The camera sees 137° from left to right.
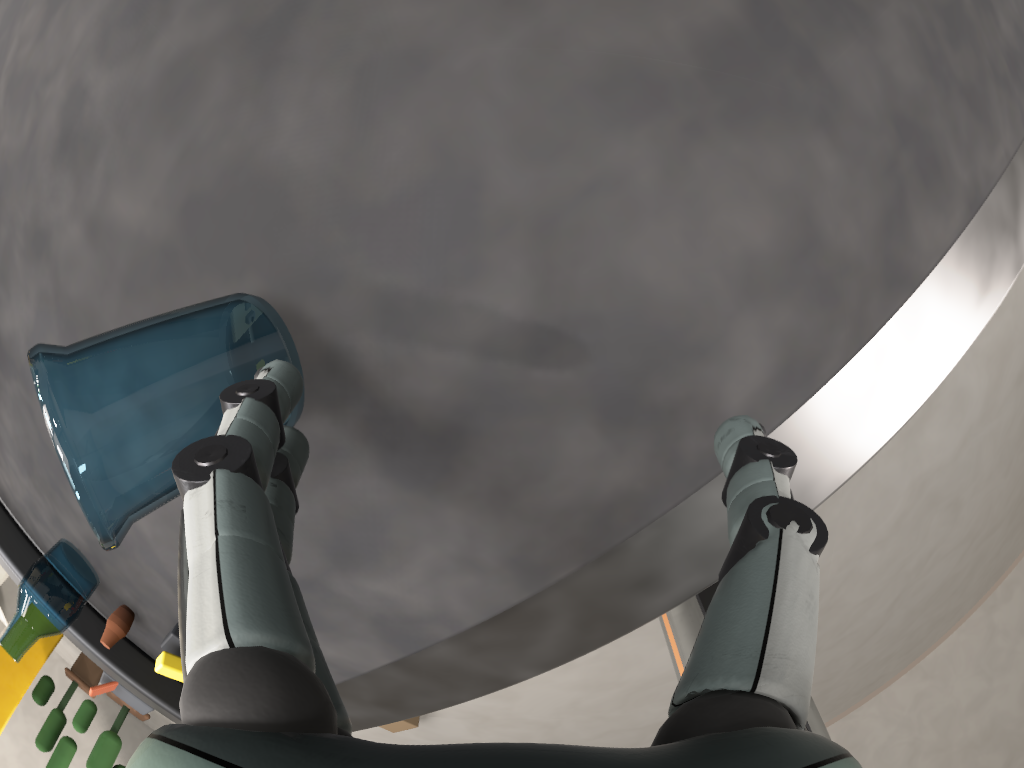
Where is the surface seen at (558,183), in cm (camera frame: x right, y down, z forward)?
(1.6, -7.0, 13.8)

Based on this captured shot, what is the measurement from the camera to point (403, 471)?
18.3cm

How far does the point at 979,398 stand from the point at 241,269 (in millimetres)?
2595

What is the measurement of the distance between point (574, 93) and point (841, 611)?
2.802 meters

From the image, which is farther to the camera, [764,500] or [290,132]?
[290,132]

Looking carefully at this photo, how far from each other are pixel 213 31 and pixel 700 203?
216 millimetres

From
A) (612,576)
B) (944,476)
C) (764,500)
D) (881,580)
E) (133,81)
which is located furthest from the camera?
(881,580)

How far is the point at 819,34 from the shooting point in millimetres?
105

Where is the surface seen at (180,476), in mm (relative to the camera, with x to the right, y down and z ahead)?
(-60, 17, 60)

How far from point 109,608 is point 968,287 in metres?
0.794

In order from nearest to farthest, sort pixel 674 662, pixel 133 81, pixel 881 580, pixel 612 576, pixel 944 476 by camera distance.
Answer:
pixel 133 81
pixel 612 576
pixel 674 662
pixel 944 476
pixel 881 580

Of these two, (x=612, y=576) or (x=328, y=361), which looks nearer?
(x=328, y=361)

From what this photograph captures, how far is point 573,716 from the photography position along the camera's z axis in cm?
193.9

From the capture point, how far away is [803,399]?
0.561 ft

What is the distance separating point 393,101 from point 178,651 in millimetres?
444

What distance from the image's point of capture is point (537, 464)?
18.2cm

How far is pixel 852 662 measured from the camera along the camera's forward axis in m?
2.038

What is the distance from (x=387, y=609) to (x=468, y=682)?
126mm

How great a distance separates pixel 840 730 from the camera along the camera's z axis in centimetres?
263.3

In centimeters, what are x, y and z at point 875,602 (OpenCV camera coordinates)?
(222.9, 134.0, 170.5)

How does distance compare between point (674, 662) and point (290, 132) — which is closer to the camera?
point (290, 132)

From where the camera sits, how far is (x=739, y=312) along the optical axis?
156mm

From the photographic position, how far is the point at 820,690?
7.150 ft
